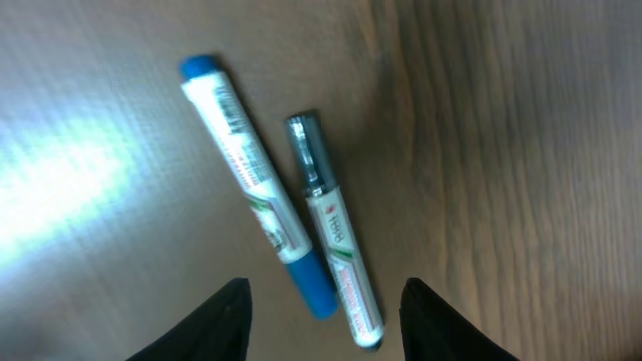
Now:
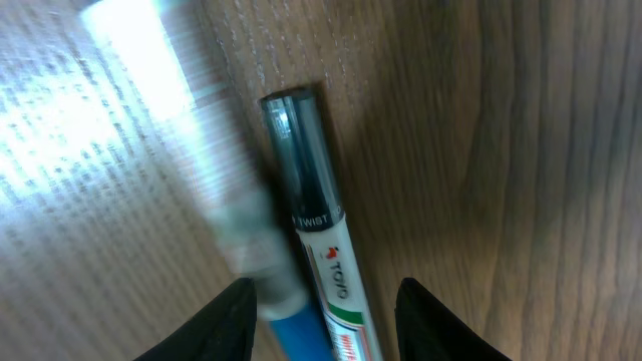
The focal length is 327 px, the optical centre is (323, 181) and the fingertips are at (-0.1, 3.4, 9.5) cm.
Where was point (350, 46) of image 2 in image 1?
[335, 89]
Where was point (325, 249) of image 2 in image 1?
[325, 207]
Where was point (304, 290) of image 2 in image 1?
[309, 241]
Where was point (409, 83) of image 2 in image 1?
[371, 106]
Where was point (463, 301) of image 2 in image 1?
[426, 252]
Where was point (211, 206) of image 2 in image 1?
[247, 186]
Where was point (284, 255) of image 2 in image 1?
[296, 218]
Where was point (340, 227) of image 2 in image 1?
[334, 191]
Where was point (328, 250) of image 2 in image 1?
[327, 208]
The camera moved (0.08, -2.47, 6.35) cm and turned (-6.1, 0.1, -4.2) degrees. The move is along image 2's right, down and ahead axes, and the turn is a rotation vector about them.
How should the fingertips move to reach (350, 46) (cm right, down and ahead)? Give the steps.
In image 1: (335, 89)
Lens distortion: small, but the parallax is too slight for a reliable depth
Depth ~ 9.2 cm
Right of the camera = (x - centre x) * depth / focal length = (350 - 323) * 9.2 / 327 = 0.8 cm
Down from the camera = (y - centre y) * depth / focal length = (46 - 181) * 9.2 / 327 = -3.8 cm
From the fingertips = (right, down, depth) - fingertips = (0.8, -3.8, 9.2) - (-0.1, 3.4, 9.5) = (0.9, -7.2, -0.3) cm
Would closing now pinch that exact spot? no
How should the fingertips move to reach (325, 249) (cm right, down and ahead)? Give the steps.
In image 1: (325, 207)
Lens distortion: small
Corrected for the turn = (325, 207) rotated by (6.1, -0.1, 4.2) degrees = (324, 172)
Disparity in y = 172 - 249 = -77 px
Pixels from centre = 172 - 181 = -9 px
Depth = (focal length * move down - pixels from centre * move ahead) / disparity = (327 * (-2.47) - (-9) * 6.35) / (-77) = (-807.69 - (-57.15)) / (-77) = -750.54 / (-77) = 9.7 cm
Right of the camera = (x - centre x) * depth / focal length = (325 - 323) * 9.7 / 327 = 0.1 cm
Down from the camera = (y - centre y) * depth / focal length = (249 - 181) * 9.7 / 327 = 2.0 cm
From the fingertips = (right, down, depth) - fingertips = (0.1, 2.0, 9.7) - (-0.1, 3.4, 9.5) = (0.2, -1.4, 0.2) cm
Would closing now pinch that exact spot? maybe
